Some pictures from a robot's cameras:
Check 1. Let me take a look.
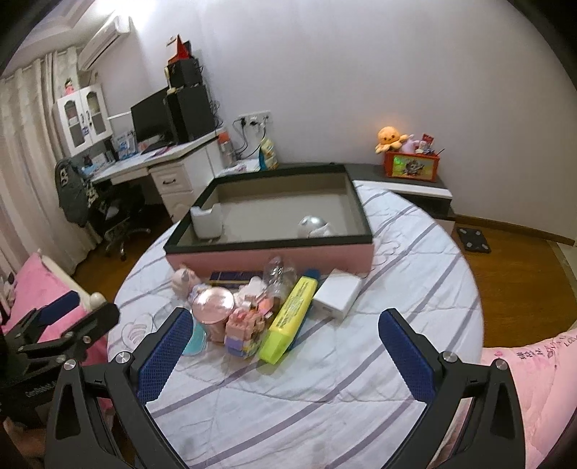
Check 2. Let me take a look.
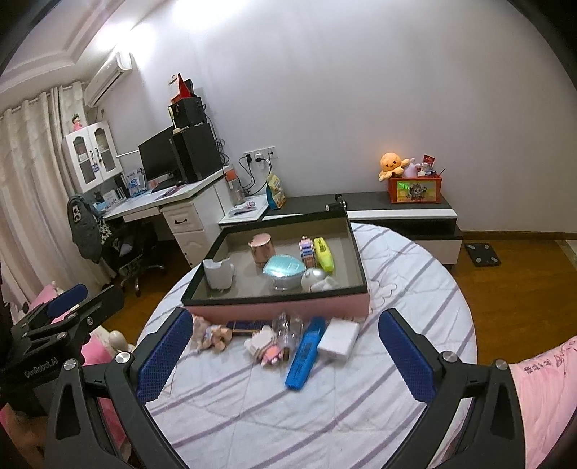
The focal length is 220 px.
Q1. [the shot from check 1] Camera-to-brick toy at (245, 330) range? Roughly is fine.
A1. Around 19 centimeters.

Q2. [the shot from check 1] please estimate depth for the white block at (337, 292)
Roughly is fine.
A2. Around 23 centimeters.

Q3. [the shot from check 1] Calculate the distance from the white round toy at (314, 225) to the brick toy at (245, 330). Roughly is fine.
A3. Around 16 centimeters.

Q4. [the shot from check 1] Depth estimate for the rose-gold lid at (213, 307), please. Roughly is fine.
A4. Around 21 centimeters.

